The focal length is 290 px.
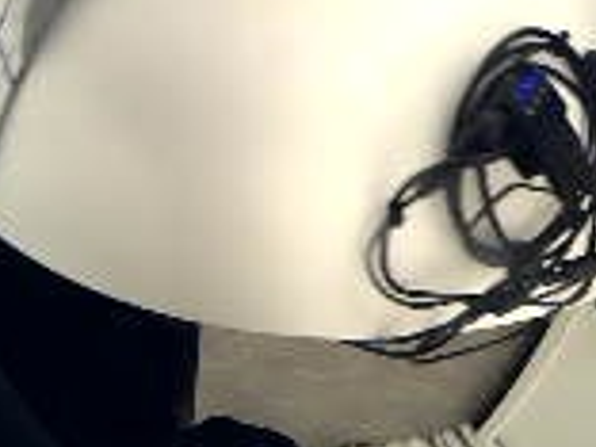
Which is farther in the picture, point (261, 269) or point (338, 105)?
point (261, 269)

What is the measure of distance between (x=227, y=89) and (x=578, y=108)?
255mm

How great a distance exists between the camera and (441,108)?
0.440 feet

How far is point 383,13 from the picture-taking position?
112 mm

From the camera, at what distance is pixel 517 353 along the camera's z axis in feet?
4.698

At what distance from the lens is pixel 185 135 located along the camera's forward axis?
0.430 ft

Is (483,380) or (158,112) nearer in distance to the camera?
(158,112)

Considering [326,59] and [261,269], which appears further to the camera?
[261,269]

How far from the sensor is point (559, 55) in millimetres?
113

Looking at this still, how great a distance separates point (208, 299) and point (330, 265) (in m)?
0.070

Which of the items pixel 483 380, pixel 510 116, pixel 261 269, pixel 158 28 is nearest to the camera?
pixel 510 116

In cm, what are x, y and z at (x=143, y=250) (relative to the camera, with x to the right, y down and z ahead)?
(-8.1, 1.8, 15.3)

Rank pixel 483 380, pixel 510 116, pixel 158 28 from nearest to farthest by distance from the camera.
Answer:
1. pixel 510 116
2. pixel 158 28
3. pixel 483 380

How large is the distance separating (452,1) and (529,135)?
9.2 centimetres

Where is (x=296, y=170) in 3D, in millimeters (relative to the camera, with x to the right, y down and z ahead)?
(-1, -25, 142)

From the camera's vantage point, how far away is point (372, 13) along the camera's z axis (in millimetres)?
112

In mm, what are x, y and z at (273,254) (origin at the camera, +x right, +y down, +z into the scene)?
(-13, 16, 159)

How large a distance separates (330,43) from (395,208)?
0.085 m

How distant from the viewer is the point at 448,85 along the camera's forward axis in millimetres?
129

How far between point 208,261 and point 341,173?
8.3 cm

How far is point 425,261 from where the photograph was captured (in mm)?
177

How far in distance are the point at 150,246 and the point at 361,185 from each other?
11.4 cm

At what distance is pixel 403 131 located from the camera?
13.8 cm
